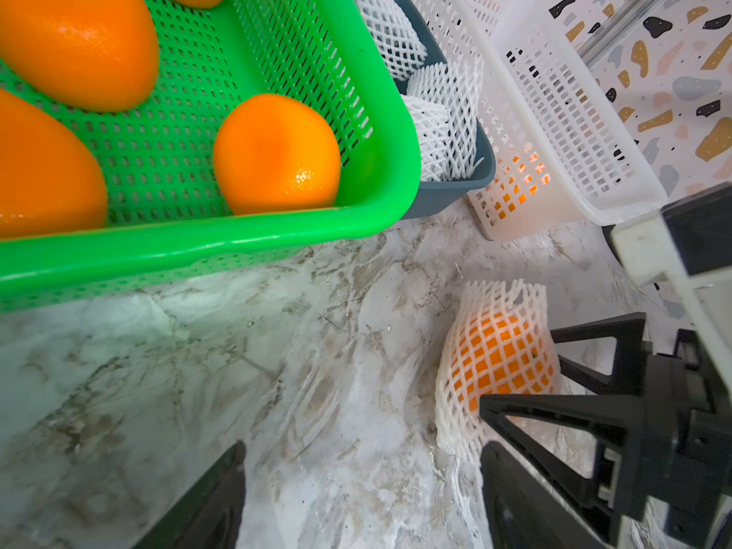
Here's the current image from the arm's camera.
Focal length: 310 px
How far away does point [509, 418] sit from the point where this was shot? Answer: 186 millimetres
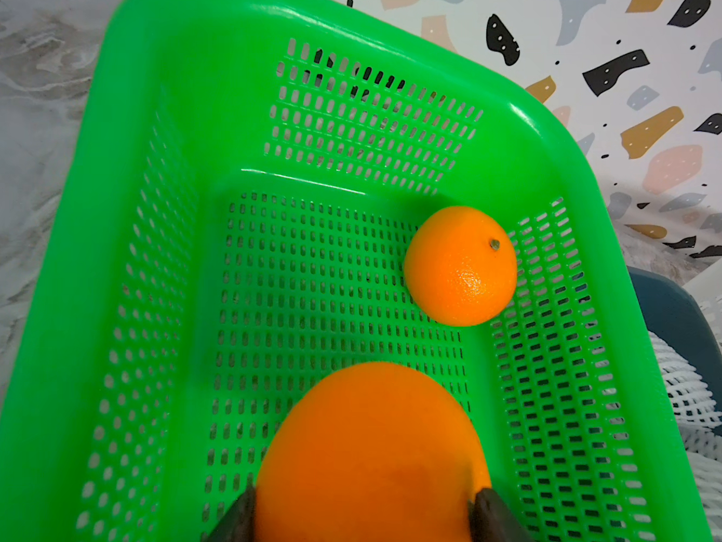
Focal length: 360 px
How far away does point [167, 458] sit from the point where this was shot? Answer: 160 millimetres
